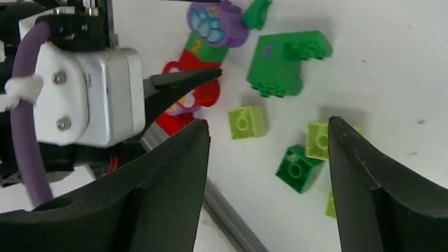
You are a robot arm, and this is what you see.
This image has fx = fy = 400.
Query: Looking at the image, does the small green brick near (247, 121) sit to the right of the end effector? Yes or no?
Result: No
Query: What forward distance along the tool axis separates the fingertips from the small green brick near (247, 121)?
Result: I'd say 13.6 centimeters.
